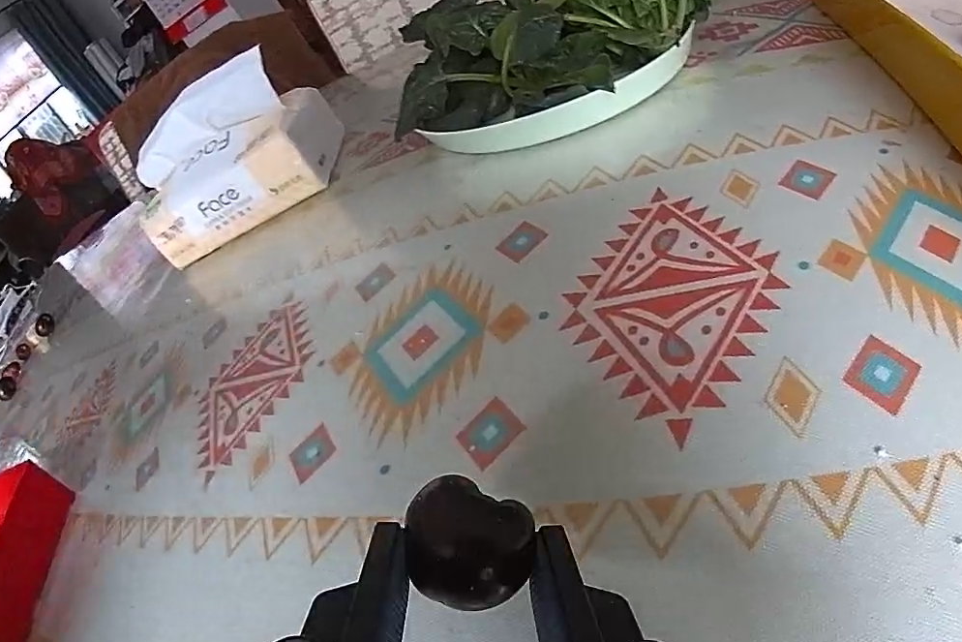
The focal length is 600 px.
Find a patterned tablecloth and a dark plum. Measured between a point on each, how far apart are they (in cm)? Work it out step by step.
Patterned tablecloth: pixel (665, 320), depth ≈ 17.3 cm
Dark plum: pixel (468, 556), depth ≈ 11.3 cm
Difference in the image plane ≈ 8.1 cm
Depth difference = 17.3 − 11.3 = 6.0 cm
Straight-line distance = √(difference in the image plane² + depth difference²) = √(8.1² + 6.0²) = 10.1 cm
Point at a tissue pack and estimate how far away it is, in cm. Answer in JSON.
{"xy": [240, 172], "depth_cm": 34.8}
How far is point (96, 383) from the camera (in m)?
0.374
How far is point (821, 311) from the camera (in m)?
0.147
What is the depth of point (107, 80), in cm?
529.9
